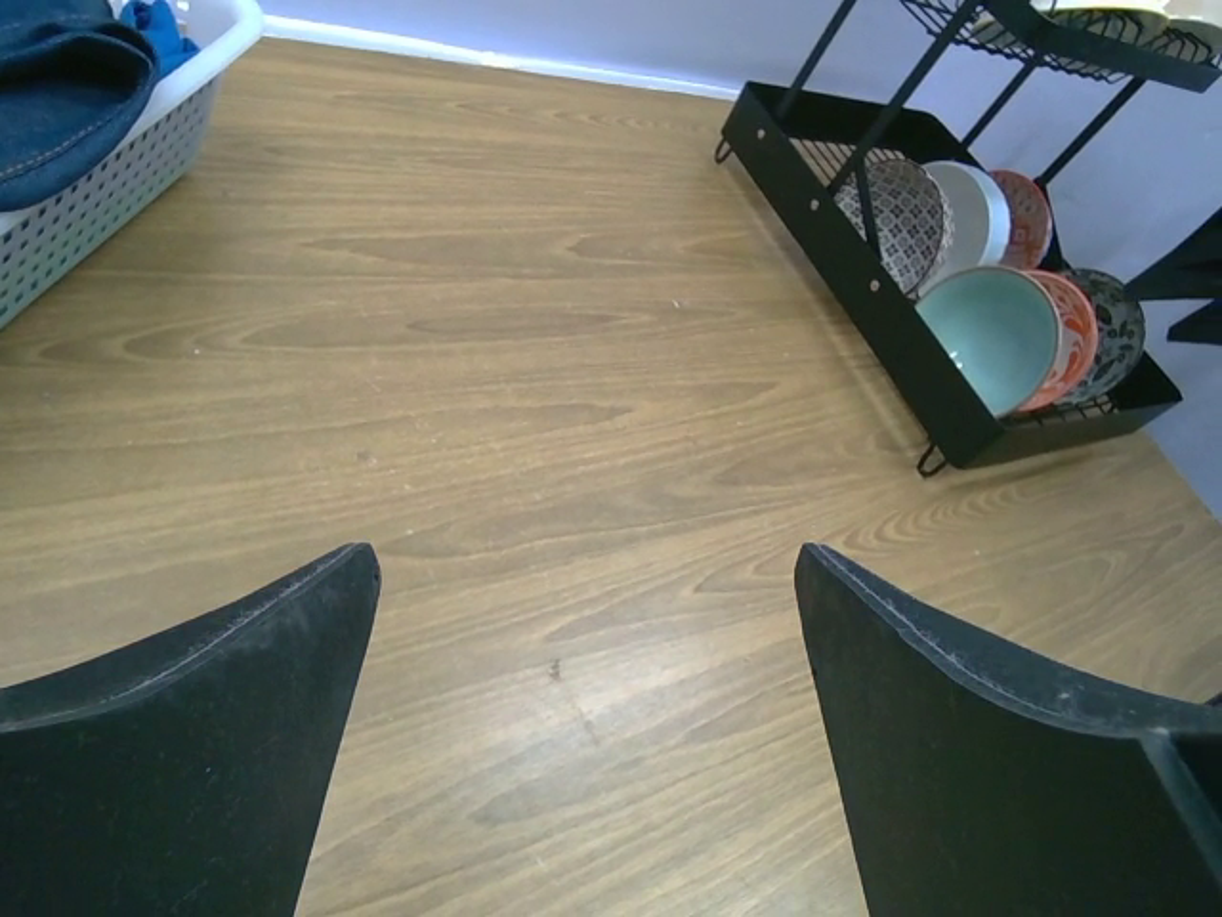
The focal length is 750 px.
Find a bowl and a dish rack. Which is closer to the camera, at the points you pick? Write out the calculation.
Bowl: pixel (990, 316), depth ~ 58.1 cm
Dish rack: pixel (787, 157), depth ~ 64.5 cm
Comparison: 58.1 < 64.5
Answer: bowl
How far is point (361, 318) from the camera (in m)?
0.458
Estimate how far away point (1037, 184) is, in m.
0.722
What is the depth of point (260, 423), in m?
0.394
